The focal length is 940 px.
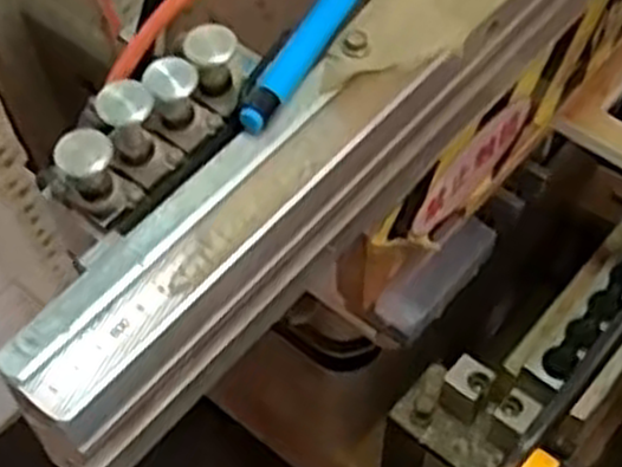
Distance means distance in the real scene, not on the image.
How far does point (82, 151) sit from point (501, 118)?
25.3cm

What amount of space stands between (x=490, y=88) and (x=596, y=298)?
0.333 meters

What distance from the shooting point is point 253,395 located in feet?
4.719

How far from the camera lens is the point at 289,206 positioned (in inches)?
13.52

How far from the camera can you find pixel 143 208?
0.330 m

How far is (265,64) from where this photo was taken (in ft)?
1.150

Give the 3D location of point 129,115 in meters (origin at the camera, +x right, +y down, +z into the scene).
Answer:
(-0.060, -0.039, 0.314)

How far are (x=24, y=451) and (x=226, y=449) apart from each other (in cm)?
35.4

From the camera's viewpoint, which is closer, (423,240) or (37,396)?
(37,396)

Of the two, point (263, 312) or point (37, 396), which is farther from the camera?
point (263, 312)

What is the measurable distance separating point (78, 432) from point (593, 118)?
459mm

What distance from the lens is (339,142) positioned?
14.00 inches

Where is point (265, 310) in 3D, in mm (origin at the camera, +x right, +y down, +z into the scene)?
(-18, 31, 375)

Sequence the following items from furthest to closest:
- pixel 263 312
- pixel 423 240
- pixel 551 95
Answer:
1. pixel 551 95
2. pixel 423 240
3. pixel 263 312

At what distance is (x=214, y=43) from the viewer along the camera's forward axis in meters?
0.335

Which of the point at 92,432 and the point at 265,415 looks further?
the point at 265,415

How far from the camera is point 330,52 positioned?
14.44 inches

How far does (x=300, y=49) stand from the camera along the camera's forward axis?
35.5 centimetres

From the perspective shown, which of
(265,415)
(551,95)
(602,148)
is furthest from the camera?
(265,415)

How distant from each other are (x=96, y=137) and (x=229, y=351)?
10.3 cm

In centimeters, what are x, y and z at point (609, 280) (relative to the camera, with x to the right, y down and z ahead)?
(23.6, 3.8, 73.9)

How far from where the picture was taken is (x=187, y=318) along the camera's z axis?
1.068 ft

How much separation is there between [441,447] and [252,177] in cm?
34.4
